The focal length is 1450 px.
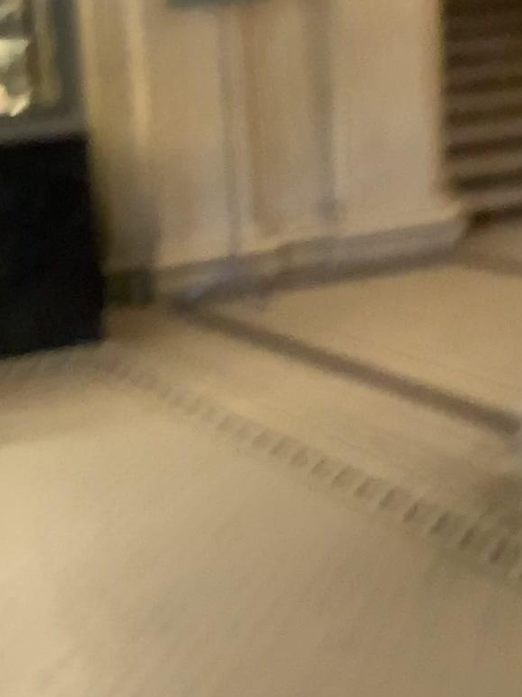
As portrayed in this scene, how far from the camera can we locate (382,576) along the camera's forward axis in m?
3.69

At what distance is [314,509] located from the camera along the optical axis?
4190 mm

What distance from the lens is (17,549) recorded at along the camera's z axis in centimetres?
401

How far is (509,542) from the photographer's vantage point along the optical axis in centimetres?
387

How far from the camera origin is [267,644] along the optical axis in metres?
3.34
